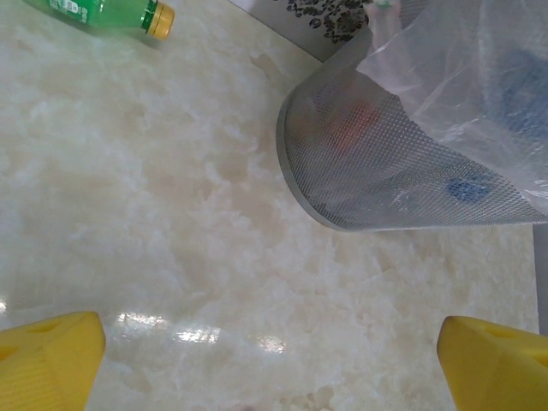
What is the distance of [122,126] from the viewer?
1.012 feet

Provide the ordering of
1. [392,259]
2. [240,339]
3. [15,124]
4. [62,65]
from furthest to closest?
1. [392,259]
2. [240,339]
3. [62,65]
4. [15,124]

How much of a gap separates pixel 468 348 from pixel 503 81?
6.44 inches

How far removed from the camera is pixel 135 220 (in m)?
0.301

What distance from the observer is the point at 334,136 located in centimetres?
31.5

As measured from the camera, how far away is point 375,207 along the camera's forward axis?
0.330 metres

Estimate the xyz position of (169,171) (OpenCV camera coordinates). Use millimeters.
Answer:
(-96, -35, 325)

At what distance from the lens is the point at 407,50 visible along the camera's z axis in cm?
22.1

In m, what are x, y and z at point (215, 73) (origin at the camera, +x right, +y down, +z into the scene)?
(-0.059, -0.149, 0.371)

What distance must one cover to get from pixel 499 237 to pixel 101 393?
0.725m

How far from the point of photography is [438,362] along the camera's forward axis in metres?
0.501

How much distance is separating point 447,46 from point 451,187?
0.105 meters

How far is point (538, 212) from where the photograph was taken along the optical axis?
0.789 feet

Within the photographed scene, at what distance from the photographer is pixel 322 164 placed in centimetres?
34.0

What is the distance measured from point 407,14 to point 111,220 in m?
0.277

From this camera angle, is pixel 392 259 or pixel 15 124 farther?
pixel 392 259

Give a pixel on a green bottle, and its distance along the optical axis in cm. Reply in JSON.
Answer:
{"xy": [103, 14], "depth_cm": 28.1}

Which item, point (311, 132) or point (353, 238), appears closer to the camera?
point (311, 132)
